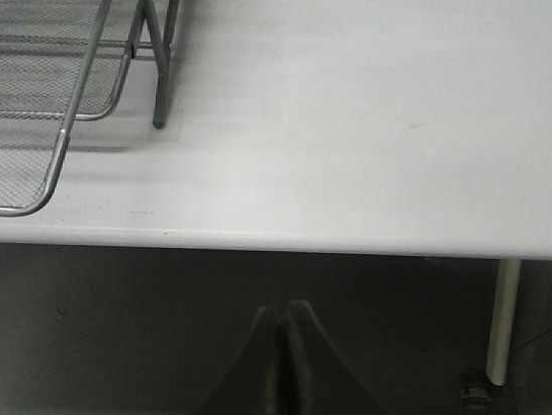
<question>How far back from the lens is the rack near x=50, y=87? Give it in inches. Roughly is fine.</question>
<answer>20in</answer>
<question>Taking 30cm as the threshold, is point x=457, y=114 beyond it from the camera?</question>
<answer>yep</answer>
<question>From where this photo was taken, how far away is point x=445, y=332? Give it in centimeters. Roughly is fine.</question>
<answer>111cm</answer>
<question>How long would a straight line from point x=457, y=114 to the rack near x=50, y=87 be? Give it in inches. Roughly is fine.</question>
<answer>16in</answer>
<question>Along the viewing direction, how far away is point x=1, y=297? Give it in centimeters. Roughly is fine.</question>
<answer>120cm</answer>
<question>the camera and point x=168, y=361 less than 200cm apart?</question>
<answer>yep</answer>
